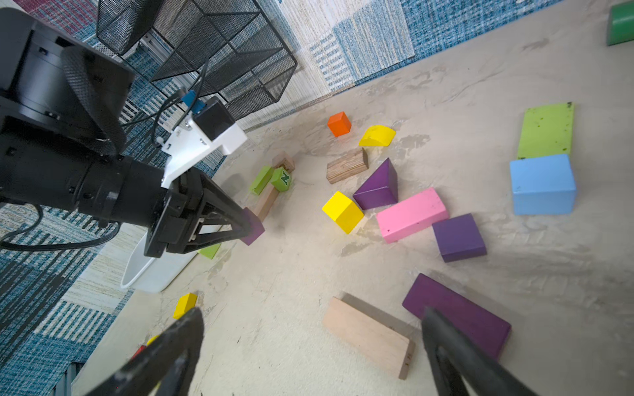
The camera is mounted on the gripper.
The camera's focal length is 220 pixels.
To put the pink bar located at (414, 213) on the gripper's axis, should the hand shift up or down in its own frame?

down

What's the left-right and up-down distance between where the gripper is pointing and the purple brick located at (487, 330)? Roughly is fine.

0.11 metres right, 0.04 metres down

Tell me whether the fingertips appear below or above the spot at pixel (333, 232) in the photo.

below

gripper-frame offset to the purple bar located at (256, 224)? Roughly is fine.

0.08 metres left, 0.07 metres down, 0.18 metres forward

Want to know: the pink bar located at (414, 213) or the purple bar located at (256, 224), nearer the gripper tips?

the pink bar

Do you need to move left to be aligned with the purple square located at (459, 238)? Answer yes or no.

no

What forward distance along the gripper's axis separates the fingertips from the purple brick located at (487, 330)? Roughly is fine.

approximately 0.03 metres

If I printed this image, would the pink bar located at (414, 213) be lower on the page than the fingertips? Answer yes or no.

no

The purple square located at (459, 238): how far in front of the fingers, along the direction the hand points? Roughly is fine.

approximately 0.08 metres

